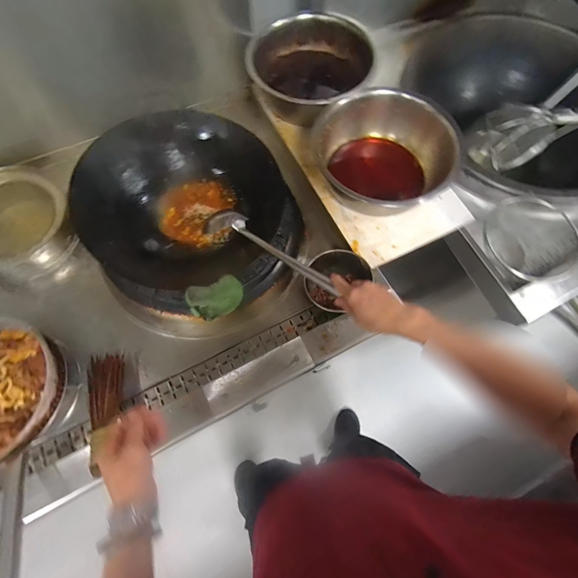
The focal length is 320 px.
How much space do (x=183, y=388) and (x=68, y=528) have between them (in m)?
1.423

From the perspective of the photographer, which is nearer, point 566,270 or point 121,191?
point 121,191

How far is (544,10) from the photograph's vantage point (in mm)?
1306

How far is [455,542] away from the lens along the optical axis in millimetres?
266

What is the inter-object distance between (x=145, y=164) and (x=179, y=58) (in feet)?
1.932

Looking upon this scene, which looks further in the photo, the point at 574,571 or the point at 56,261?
the point at 56,261

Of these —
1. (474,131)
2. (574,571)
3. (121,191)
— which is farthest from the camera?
(474,131)

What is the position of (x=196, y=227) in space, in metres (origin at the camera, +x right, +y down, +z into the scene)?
(-0.239, -0.160, 0.826)

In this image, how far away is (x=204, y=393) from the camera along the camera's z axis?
717 millimetres

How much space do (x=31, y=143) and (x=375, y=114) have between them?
3.681 feet

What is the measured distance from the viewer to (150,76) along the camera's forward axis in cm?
112.1

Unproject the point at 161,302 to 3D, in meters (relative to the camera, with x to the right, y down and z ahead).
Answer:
(-0.294, 0.031, 0.738)

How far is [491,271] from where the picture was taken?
2.790 ft

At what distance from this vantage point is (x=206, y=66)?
3.576 feet

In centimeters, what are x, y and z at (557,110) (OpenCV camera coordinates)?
(99.2, -65.9, 116.0)

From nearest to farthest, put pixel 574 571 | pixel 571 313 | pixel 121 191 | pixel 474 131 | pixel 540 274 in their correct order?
pixel 574 571 → pixel 121 191 → pixel 540 274 → pixel 474 131 → pixel 571 313

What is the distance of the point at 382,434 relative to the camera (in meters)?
1.372

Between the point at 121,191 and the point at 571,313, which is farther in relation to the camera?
the point at 571,313

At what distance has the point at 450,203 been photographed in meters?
0.886

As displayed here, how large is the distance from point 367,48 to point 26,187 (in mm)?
1057

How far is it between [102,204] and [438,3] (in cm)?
170.0

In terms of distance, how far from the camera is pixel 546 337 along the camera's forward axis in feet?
5.880

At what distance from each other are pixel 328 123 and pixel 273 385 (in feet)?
2.320
